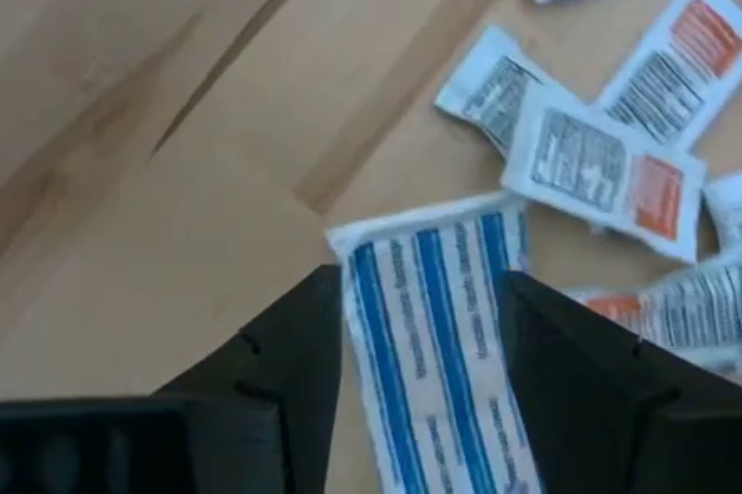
(1) Suppose the image is mirrored so that its top and bottom trade places. Is the white packet near <699, 52> then on the left or right side?
Solution: Right
(2) If this photo were mirrored by mistake, on which side of the blue-striped packet near <427, 257> would the white packet near <699, 52> appear, left or right?
Solution: Left
